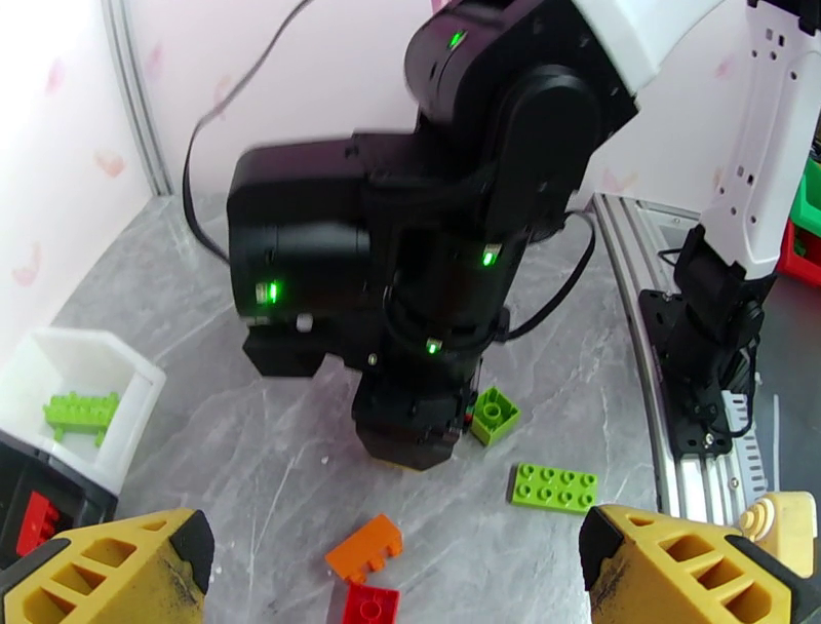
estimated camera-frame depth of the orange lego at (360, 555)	23.5 cm
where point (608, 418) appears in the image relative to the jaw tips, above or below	above
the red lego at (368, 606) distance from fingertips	18.1 cm
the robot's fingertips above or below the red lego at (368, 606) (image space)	above
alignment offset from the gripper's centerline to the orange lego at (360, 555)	2.5 cm left, then 14.8 cm down
